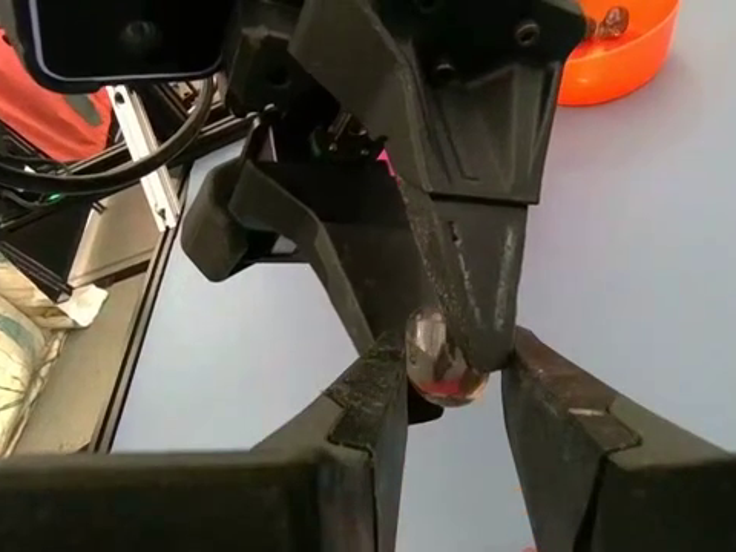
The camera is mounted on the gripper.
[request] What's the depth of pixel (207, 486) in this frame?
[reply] Depth: 4 centimeters.
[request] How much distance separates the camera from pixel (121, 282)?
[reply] Its depth is about 204 centimeters.
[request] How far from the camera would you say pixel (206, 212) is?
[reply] Maybe 17 centimeters.
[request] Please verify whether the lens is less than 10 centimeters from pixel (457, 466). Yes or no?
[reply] no
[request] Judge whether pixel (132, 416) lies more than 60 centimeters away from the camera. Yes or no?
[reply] no
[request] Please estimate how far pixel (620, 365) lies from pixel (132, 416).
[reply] Looks like 33 centimeters.
